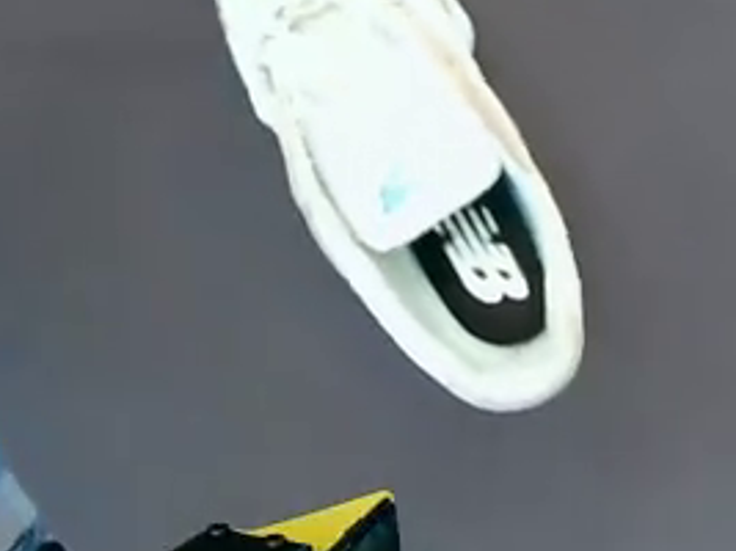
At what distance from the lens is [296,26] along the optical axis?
0.220 m

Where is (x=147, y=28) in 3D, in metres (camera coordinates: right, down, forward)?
(-0.147, -0.141, 0.315)

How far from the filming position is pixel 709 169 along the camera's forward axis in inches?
11.26

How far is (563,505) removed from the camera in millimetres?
330

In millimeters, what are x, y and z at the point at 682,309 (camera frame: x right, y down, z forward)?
(181, 20, 301)

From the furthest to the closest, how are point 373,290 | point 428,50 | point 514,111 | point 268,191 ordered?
point 268,191 → point 514,111 → point 373,290 → point 428,50

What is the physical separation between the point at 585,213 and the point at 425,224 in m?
0.130

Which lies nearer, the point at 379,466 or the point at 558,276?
the point at 558,276

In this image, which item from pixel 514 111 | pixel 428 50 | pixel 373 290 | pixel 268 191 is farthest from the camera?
pixel 268 191

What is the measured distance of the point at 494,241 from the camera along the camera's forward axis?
0.877 feet

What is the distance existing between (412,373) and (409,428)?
0.111 feet

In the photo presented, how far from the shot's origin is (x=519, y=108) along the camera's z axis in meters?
0.296

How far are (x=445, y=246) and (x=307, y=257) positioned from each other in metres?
0.084

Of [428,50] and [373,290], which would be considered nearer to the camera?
[428,50]

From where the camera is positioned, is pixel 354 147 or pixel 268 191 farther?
pixel 268 191

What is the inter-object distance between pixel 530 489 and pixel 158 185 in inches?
11.31

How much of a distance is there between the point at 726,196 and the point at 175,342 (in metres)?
0.341

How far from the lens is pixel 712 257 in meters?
0.294

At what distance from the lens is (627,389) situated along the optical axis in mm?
313

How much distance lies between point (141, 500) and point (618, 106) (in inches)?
15.54

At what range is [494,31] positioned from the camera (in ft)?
0.955

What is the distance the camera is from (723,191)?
28.7 cm

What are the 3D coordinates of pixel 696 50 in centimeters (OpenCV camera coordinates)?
(17.7, -13.4, 27.7)
